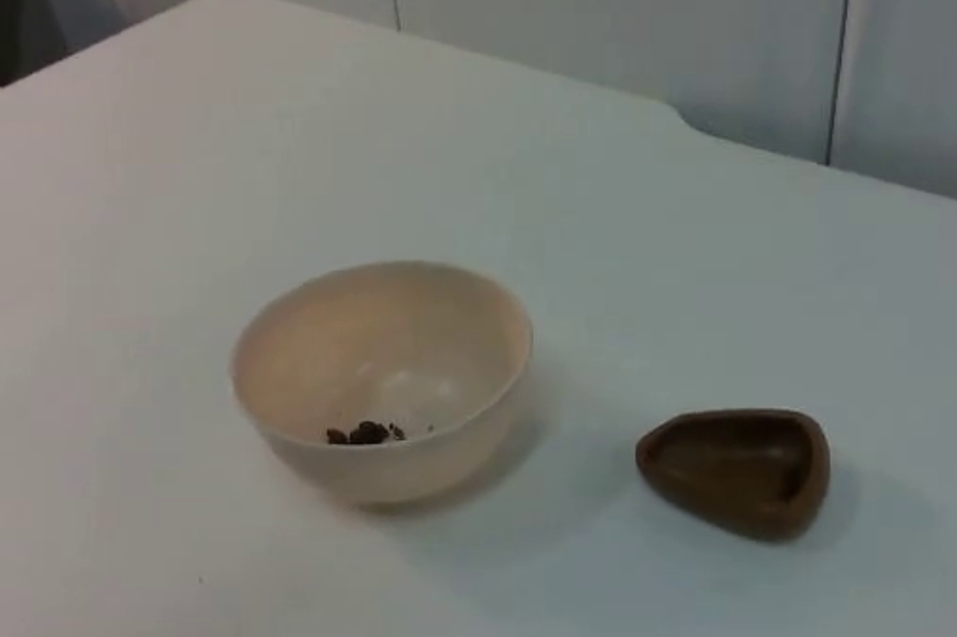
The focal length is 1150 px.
Judging by the photo, is the beige bowl at [413, 344] more to the left or more to the right than the small brown teardrop-shaped cup?
left
Vertically in the frame, which direction is the beige bowl at [413, 344] from the small brown teardrop-shaped cup: down or up?
up
Does the small brown teardrop-shaped cup come in wider than 5.2cm? (yes/no)
yes
